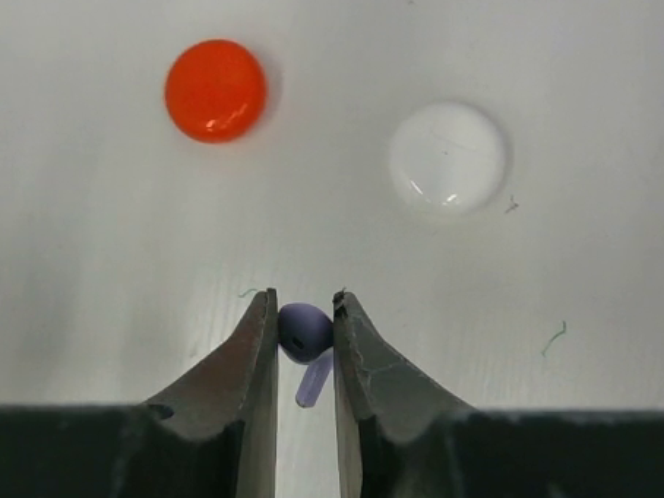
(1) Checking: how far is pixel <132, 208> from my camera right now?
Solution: 11.0 inches.
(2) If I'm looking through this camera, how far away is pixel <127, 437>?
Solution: 1.3 inches.
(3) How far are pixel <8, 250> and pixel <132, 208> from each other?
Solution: 2.8 inches.
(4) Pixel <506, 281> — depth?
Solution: 9.8 inches.
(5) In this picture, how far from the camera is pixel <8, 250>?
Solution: 11.3 inches.
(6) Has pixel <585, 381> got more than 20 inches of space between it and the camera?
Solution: No.
